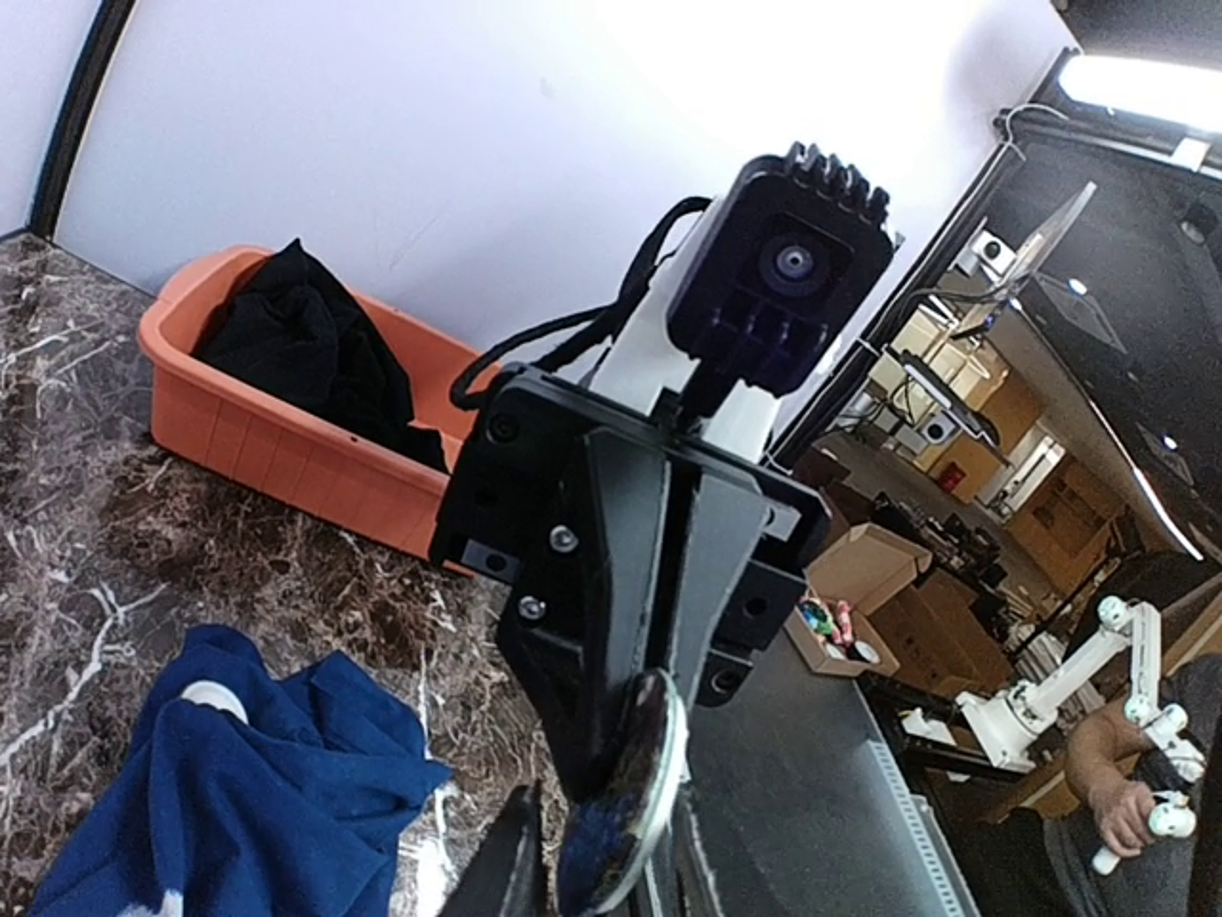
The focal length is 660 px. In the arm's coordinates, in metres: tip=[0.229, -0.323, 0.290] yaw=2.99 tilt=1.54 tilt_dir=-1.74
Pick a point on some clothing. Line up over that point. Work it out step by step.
Clothing: pixel (273, 803)
Where the gripper would land: (610, 808)
Offset right in the image ≈ -0.042 m
Offset up in the image ≈ 0.092 m
Image right, in the arm's axes = (cos(yaw), sin(yaw)) = (cos(2.99), sin(2.99)) = (-0.989, 0.151)
Image up, in the arm's axes = (-sin(yaw), cos(yaw)) = (-0.151, -0.989)
Move = offset right * image right + offset up * image up = -0.042 * (-0.989, 0.151) + 0.092 * (-0.151, -0.989) = (0.028, -0.097) m
New position = tip + move = (0.229, -0.323) + (0.028, -0.097) = (0.257, -0.420) m
Length of the move = sqrt(0.028^2 + (-0.097)^2) = 0.101 m
Lined up already (within 0.02 m)? 0.101 >= 0.02, so no
